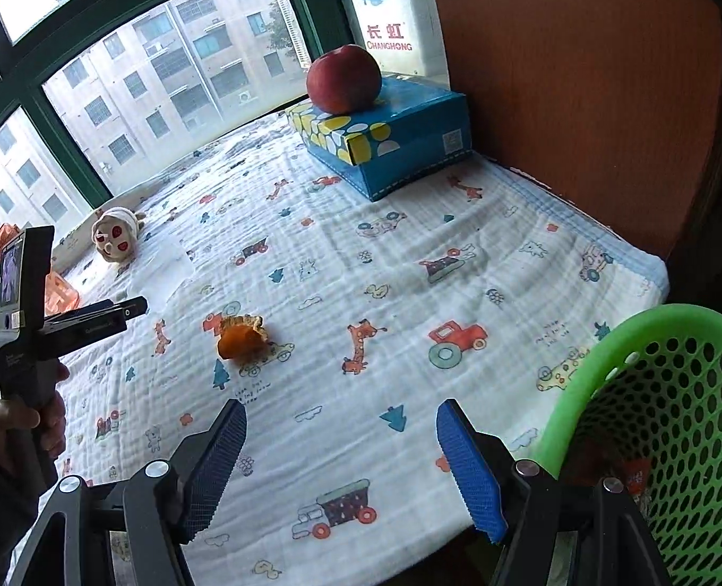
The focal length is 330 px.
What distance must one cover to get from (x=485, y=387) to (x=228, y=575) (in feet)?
0.715

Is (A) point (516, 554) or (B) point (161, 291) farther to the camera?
(B) point (161, 291)

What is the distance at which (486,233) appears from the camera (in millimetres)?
289

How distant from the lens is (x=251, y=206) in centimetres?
42.5

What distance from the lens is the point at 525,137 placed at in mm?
293

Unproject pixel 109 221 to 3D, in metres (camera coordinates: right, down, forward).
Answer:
(-0.400, -0.126, 0.405)

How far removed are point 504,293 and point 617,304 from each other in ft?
0.331

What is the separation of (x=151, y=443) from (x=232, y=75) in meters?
0.735

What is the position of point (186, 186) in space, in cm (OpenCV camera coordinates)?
(-33.7, -21.7, 55.5)

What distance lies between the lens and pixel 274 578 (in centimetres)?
14.1

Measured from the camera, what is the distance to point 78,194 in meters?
0.496

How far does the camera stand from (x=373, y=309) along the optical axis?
0.263 m

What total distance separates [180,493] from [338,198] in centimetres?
36.0

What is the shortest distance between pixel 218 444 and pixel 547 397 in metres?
0.193

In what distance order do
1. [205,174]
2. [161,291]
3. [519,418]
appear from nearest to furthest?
[519,418], [161,291], [205,174]

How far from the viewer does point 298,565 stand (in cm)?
14.6

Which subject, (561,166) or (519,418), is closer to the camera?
(519,418)

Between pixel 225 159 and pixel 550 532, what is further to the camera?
pixel 225 159

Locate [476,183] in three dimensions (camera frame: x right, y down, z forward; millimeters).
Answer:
(131, -125, 340)

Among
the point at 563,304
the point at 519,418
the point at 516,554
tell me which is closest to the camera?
the point at 516,554

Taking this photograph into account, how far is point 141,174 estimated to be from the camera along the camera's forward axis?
584 mm

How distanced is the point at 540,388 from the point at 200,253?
1.307ft

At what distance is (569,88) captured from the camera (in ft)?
0.679
